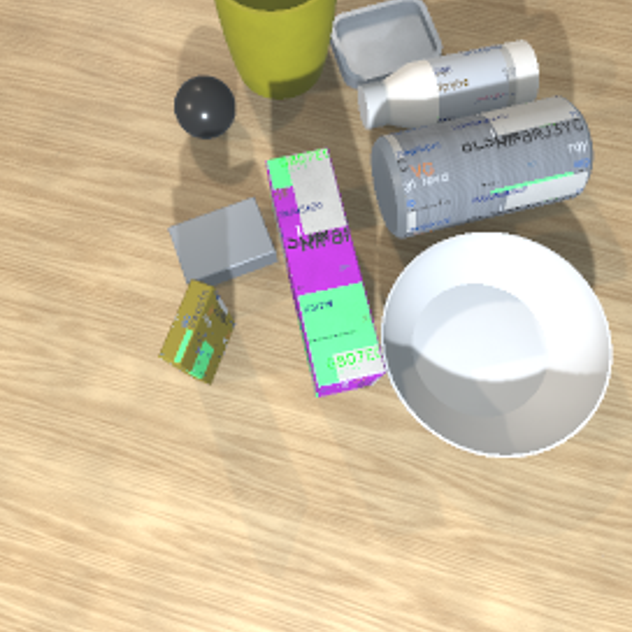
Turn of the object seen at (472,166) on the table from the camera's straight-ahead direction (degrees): 73
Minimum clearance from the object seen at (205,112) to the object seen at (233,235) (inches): 2
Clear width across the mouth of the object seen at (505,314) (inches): 5
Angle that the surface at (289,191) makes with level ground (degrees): 1
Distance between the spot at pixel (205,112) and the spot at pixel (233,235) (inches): 3
